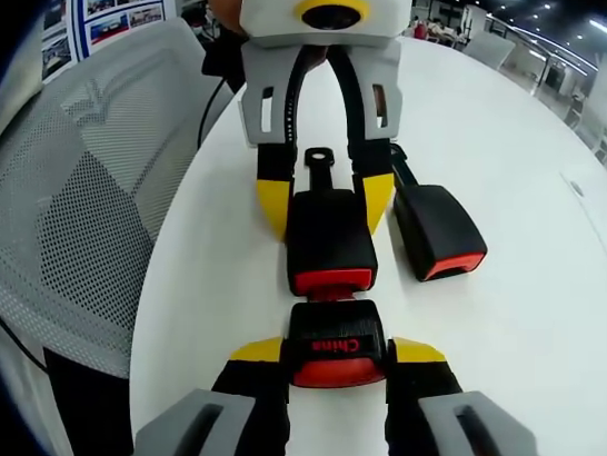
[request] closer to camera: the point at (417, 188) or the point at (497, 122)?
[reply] The point at (417, 188).
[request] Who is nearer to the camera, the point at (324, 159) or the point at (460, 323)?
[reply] The point at (460, 323).
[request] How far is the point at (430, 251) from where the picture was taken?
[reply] 126 mm.
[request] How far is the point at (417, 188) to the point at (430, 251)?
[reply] 57 mm.
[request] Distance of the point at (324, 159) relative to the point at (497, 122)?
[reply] 355 mm.
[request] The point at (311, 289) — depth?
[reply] 131 mm.
